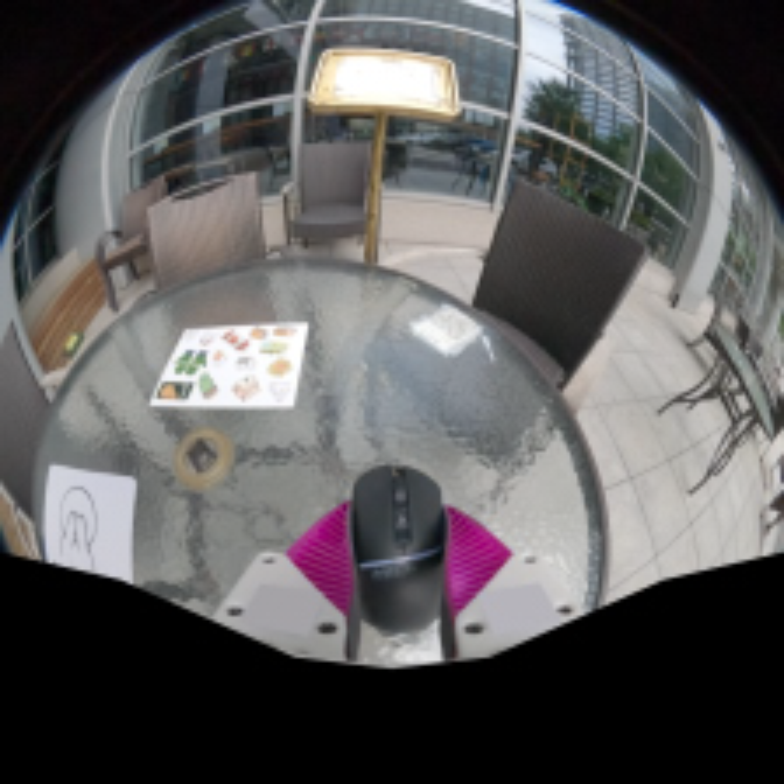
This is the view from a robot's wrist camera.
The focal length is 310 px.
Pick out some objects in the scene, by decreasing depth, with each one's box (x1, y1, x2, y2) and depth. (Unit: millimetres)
wicker chair: [284, 144, 371, 245], 1945 mm
wicker chair: [150, 172, 266, 290], 925 mm
wicker chair: [472, 178, 644, 388], 839 mm
sticker sheet: [150, 322, 308, 410], 369 mm
black metal table: [35, 259, 606, 616], 327 mm

